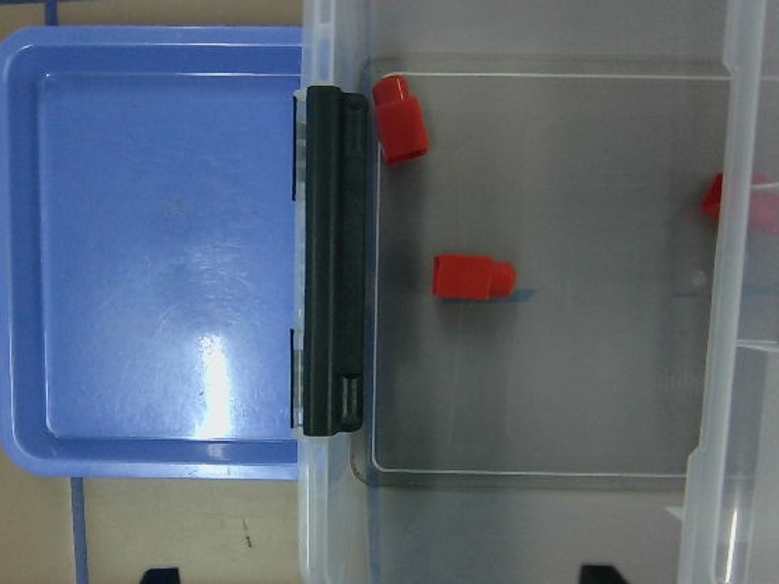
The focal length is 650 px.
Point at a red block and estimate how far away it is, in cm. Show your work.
Position in the image: (462, 277)
Edge pixels: (434, 275), (515, 279)
Apparent size = √((515 - 434)² + (279 - 275)²) = 81 px
Physical size ≈ 6.1 cm
Distance from the camera = focal length × physical size / apparent size = 650 × 6.1 / 81 = 49.0 cm
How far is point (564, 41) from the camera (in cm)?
48.2
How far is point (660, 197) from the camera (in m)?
0.489
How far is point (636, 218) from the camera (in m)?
0.491
